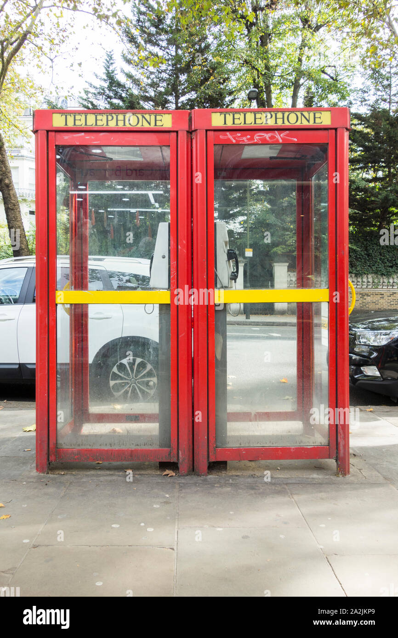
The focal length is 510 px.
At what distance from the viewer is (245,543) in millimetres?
2928

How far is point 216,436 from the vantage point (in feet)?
13.4

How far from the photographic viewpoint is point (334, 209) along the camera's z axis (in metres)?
3.97

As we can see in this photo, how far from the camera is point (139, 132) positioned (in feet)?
12.9

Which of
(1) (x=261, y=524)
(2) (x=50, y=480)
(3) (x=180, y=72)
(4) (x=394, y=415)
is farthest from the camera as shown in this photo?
(3) (x=180, y=72)

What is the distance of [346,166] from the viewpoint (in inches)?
153

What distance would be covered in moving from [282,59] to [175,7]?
12124 millimetres

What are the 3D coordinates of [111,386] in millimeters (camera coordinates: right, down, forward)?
(-746, 577, 4332)

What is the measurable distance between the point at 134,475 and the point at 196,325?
1303mm

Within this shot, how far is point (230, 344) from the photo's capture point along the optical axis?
4137 millimetres

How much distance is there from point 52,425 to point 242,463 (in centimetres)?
163

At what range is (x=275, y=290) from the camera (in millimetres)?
4094

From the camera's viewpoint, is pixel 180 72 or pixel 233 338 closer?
pixel 233 338

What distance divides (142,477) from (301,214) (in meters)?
2.53

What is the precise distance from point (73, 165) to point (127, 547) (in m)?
3.00

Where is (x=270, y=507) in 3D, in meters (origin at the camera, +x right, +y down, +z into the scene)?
(0.48, 1.28, 3.44)

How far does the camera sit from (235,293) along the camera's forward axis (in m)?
4.09

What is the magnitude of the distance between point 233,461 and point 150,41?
23933 millimetres

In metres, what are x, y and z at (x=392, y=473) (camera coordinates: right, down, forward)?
(1.58, 1.27, 4.15)

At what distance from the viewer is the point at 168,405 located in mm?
4117

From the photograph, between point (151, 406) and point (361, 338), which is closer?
point (151, 406)

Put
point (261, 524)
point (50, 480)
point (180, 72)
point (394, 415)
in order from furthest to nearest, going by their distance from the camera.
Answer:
point (180, 72) → point (394, 415) → point (50, 480) → point (261, 524)
